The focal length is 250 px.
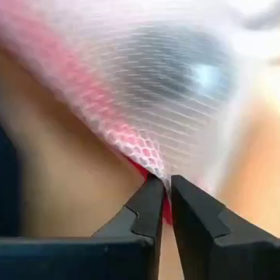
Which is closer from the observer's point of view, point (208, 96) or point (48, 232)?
point (48, 232)

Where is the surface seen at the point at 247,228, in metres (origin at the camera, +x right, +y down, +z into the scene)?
(0.027, 0.022, 0.062)

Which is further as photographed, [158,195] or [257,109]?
[257,109]

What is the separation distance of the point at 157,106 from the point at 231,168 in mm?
58

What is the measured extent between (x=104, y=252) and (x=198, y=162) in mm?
111

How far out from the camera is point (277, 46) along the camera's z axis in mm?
188

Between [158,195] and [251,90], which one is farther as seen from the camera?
[251,90]

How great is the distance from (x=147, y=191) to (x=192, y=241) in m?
0.023

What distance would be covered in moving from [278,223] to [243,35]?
129mm

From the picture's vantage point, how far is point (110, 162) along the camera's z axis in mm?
119

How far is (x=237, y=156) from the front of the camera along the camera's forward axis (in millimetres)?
152

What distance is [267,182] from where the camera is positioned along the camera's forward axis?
158 millimetres

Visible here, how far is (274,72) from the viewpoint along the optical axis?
7.16 inches

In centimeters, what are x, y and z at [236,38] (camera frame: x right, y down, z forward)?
(6.7, -7.0, 17.3)

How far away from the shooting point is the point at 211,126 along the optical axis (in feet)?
0.484

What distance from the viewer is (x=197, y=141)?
0.463 feet

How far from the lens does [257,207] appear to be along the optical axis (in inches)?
5.92
